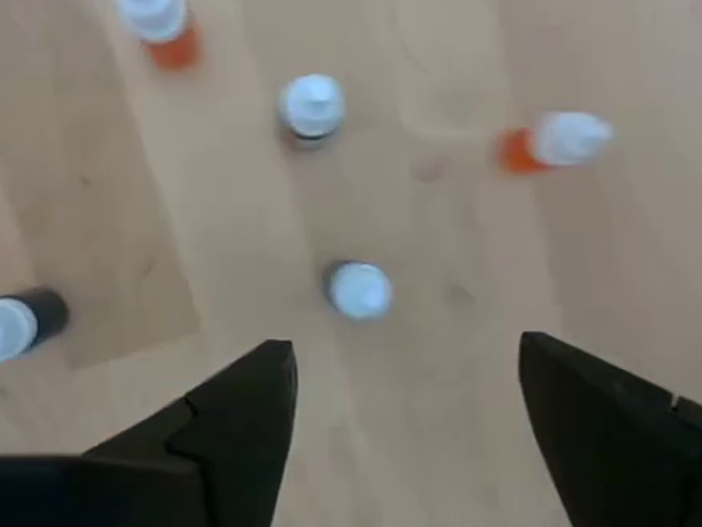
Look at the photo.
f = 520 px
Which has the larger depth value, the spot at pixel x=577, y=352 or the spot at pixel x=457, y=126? spot at pixel x=457, y=126
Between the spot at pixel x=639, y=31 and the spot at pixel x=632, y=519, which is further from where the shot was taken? spot at pixel x=639, y=31
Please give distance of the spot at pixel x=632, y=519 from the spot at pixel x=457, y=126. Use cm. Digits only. 15.0
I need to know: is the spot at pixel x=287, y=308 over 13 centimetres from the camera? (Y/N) Y
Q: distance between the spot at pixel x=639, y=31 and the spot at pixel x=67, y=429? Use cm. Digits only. 26.1
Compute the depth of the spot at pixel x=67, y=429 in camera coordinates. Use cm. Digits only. 17.7
